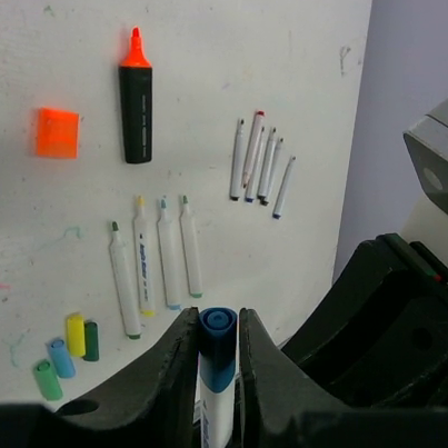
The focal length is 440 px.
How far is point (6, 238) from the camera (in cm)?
27.6
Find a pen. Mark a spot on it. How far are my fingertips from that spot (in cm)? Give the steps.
Where the fingertips would meet: at (225, 309), depth ≈ 14.8 cm
Pen: at (135, 68), depth ≈ 31.6 cm
Forward = object depth - fingertip depth = 31.6 - 14.8 = 16.8 cm
Right of the fingertips ≈ -7.6 cm
Down from the fingertips ≈ -14.9 cm
Distance = √(forward² + right² + down²) = √(16.8² + (-7.6)² + (-14.9)²) = 23.7 cm
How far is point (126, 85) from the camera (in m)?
0.320
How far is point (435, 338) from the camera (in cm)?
14.3
